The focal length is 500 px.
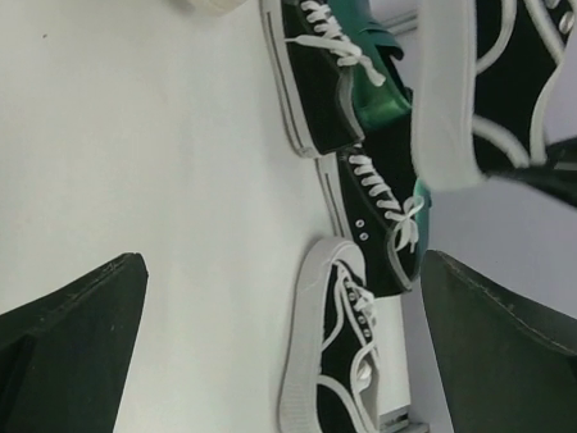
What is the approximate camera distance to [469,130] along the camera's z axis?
307mm

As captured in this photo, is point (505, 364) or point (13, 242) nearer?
point (505, 364)

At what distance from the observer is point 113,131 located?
1.214 feet

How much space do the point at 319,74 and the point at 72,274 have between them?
0.373m

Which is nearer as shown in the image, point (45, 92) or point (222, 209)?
point (45, 92)

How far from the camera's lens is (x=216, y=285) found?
0.442 m

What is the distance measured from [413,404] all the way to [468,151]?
0.637 meters

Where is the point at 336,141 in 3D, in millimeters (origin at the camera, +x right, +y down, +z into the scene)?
(56, -88, 585)

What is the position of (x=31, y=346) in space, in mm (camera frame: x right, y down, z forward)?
(-43, 22, 83)

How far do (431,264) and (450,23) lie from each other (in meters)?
0.203

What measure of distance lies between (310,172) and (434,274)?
497 millimetres

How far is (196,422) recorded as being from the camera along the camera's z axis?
396 millimetres

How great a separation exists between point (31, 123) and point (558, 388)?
0.325 metres

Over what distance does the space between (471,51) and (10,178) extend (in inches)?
11.17

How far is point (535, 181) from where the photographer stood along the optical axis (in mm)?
318

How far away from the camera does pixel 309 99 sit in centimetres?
58.2

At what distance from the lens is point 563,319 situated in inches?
3.71

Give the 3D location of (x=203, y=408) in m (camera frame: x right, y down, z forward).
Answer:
(-0.069, 0.154, 0.404)

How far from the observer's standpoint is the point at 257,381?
469 mm

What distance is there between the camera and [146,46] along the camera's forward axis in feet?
1.358

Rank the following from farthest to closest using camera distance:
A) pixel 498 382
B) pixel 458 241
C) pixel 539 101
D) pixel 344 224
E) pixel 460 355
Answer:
pixel 458 241, pixel 344 224, pixel 539 101, pixel 460 355, pixel 498 382

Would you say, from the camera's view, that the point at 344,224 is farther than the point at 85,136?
Yes

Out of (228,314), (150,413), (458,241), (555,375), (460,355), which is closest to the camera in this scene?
(555,375)
